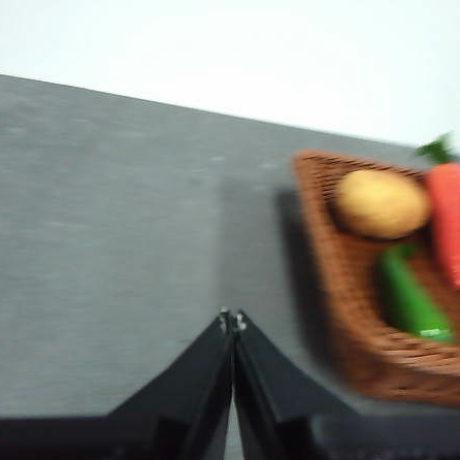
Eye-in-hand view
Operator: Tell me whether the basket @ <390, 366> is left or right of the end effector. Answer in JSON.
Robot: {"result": "right"}
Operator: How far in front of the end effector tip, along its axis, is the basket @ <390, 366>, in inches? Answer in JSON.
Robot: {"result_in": 4.1}
